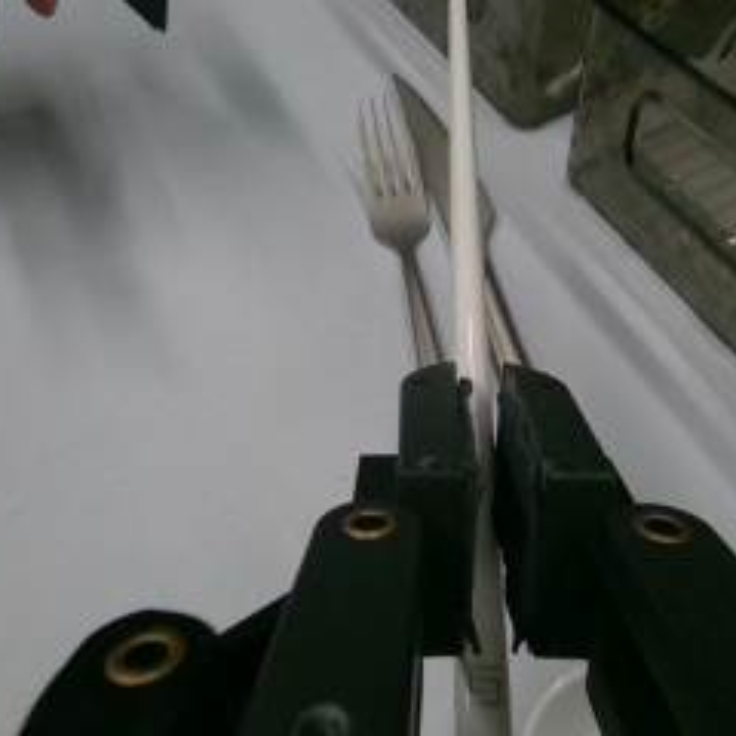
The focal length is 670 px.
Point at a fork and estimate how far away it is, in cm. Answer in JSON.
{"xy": [394, 194], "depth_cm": 27.1}
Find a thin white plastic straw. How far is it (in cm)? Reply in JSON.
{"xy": [479, 667], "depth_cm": 8.1}
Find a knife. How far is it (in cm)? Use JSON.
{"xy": [430, 133], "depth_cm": 28.6}
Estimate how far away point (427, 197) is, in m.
0.269
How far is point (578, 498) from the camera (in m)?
0.071
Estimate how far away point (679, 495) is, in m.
0.197
